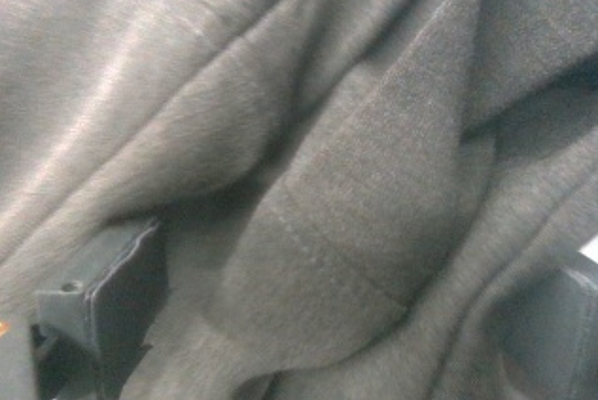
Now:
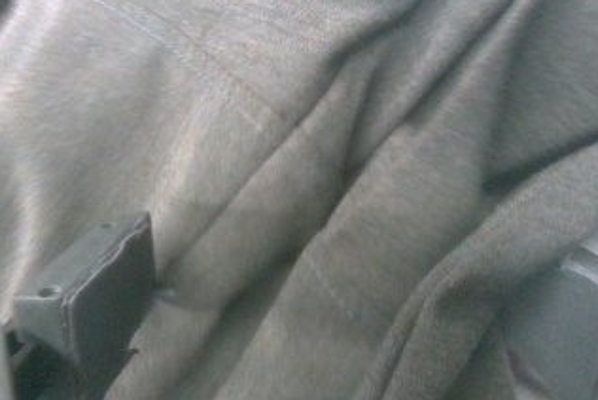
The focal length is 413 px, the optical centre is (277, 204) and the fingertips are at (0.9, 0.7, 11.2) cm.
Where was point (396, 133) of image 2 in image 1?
[355, 71]
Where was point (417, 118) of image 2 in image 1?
[378, 57]
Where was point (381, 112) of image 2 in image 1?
[337, 44]
